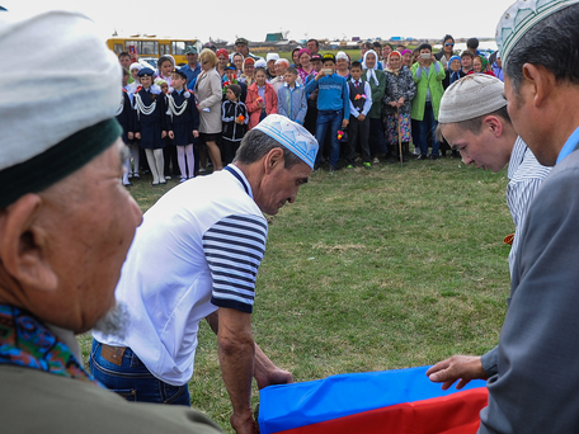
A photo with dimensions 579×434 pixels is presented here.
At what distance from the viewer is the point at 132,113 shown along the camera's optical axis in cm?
1337

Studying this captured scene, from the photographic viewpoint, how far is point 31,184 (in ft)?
2.81

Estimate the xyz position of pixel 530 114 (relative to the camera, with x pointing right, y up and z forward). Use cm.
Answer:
(65, 27, 175)

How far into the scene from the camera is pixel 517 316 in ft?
4.80

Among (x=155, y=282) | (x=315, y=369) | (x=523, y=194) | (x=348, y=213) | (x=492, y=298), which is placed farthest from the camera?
(x=348, y=213)

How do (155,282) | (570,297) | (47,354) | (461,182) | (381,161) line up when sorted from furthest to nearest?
(381,161), (461,182), (155,282), (570,297), (47,354)

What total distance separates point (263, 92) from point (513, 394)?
12.6 metres

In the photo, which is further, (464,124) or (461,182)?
(461,182)

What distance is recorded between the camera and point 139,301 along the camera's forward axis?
249 centimetres

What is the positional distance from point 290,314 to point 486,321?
6.15 ft

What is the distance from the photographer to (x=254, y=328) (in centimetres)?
606

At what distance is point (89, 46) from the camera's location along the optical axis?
0.92 m

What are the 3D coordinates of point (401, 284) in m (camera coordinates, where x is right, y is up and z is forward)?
(1.22, -0.74, 7.05)

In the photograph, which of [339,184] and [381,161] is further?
[381,161]

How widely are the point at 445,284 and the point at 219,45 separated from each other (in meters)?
38.9

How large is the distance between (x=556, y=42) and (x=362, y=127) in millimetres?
13373

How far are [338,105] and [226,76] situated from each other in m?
2.41

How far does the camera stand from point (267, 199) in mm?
2939

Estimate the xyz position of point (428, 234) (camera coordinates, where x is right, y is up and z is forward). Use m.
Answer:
(1.93, -0.24, 9.03)

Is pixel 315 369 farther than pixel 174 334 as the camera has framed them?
Yes

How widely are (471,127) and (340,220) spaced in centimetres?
655

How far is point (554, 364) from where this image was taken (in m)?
1.37

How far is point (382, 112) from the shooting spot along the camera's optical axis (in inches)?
604
